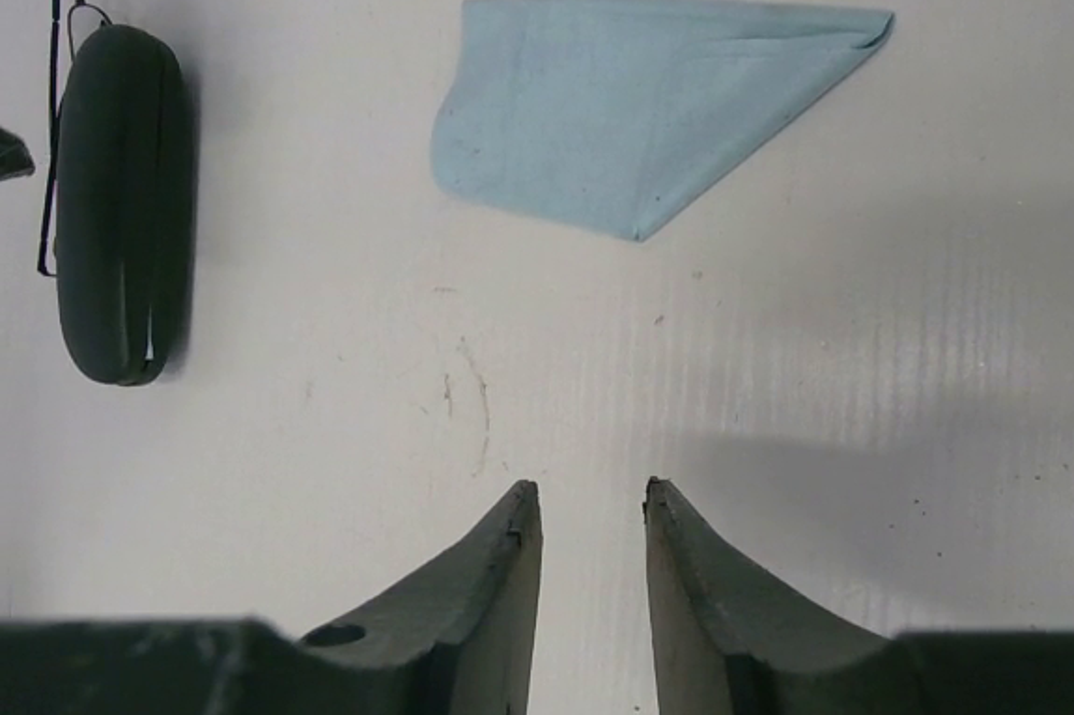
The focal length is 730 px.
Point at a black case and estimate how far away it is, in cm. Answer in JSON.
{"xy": [126, 140], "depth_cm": 30.9}
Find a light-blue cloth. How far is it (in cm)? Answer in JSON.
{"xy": [594, 111], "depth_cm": 21.5}
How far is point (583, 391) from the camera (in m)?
0.222
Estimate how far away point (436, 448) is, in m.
0.257
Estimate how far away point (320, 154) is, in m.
0.286
